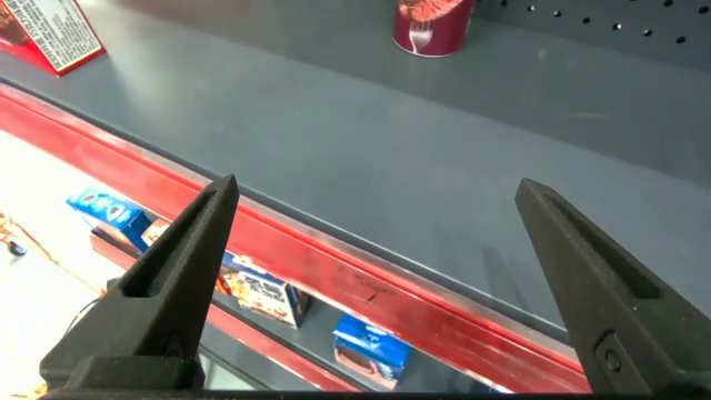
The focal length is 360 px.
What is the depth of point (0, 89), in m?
0.32
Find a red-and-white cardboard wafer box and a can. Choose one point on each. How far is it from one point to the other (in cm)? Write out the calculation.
Red-and-white cardboard wafer box: at (48, 35), depth ≈ 30.5 cm
Can: at (433, 21), depth ≈ 32.2 cm
Gap across the image ≈ 33.5 cm
Depth gap = 32.2 − 30.5 = 1.7 cm
Total distance = √(gap across the image² + depth gap²) = √(33.5² + 1.7²) = 33.5 cm
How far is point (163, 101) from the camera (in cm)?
30.9
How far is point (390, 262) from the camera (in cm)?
22.3
